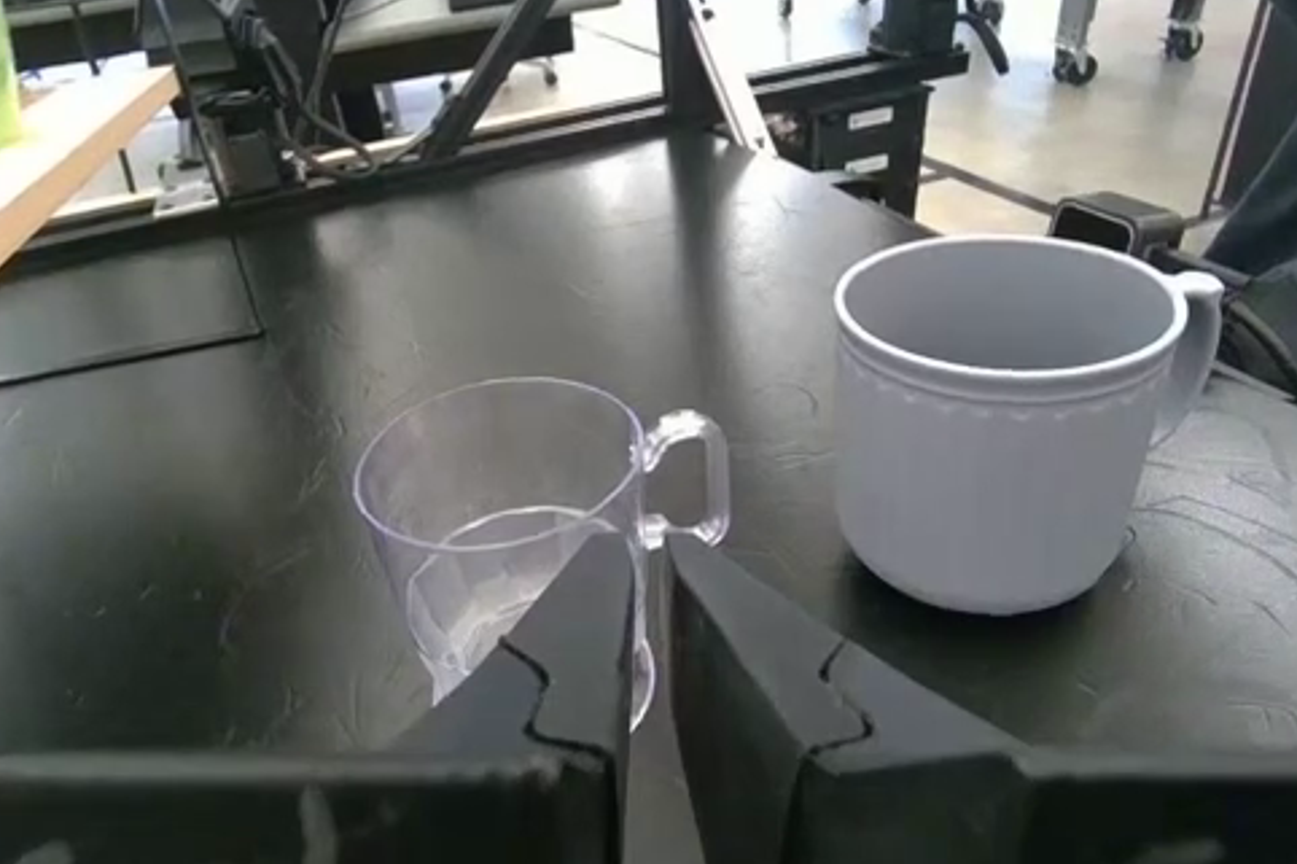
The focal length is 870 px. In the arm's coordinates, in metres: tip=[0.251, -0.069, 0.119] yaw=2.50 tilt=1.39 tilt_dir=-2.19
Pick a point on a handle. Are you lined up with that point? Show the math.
Handle: at (1209, 321)
Where the gripper would land if lowered straight down: below the image
Gap right in the image ≈ 0.170 m
Gap up in the image ≈ 0.145 m
Image right, in the arm's axes = (cos(yaw), sin(yaw)) = (cos(2.50), sin(2.50)) = (-0.801, 0.598)
Image up, in the arm's axes = (-sin(yaw), cos(yaw)) = (-0.598, -0.801)
Move = gap right · image right + gap up · image up = 0.170 · (-0.801, 0.598) + 0.145 · (-0.598, -0.801) = (-0.223, -0.014) m
New position = tip + move = (0.251, -0.069) + (-0.223, -0.014) = (0.028, -0.083) m
Distance to move = √((-0.223)² + (-0.014)²) = 0.223 m
Lined up (within 0.02 m)? 0.223 ≥ 0.02, so no
